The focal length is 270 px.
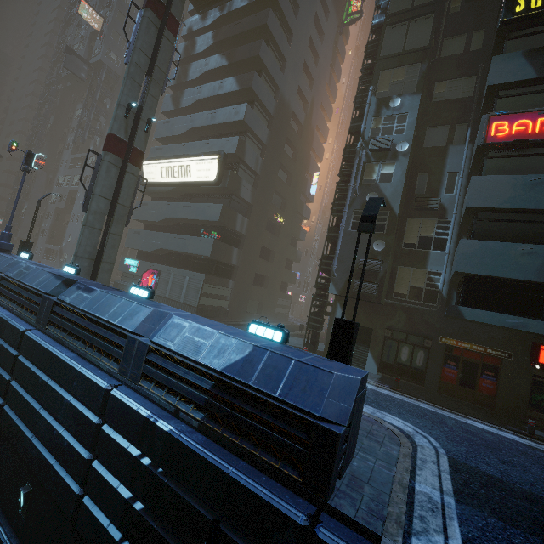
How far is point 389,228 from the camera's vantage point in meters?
15.3

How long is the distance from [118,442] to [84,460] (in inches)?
61.0

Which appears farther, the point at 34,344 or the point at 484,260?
the point at 484,260

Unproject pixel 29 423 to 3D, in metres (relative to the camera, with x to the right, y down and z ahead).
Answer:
(-8.11, 5.07, 9.09)

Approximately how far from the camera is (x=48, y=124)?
47.8 meters

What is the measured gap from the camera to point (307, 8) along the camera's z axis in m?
28.8

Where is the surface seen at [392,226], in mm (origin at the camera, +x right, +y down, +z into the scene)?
(6740, -2548, 15242)

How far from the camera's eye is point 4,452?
998 centimetres

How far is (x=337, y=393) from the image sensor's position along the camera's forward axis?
17.8ft

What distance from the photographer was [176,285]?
923 inches

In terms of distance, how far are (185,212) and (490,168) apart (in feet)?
70.6

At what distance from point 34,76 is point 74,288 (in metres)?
80.5

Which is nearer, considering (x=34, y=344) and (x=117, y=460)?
(x=117, y=460)

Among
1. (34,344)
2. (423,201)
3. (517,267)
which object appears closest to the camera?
(34,344)

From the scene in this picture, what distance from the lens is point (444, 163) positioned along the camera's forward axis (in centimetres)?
1587

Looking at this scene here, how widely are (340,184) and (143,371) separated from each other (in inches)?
650

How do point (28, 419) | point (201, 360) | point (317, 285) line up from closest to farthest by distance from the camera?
point (201, 360), point (28, 419), point (317, 285)

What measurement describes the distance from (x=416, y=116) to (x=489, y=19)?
7524 mm

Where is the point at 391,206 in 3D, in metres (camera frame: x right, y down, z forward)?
(6.79, -3.74, 15.46)

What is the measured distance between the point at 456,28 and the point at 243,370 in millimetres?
23691

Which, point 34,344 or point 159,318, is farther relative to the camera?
point 34,344

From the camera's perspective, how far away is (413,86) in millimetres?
16188

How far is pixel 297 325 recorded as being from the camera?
34.4m
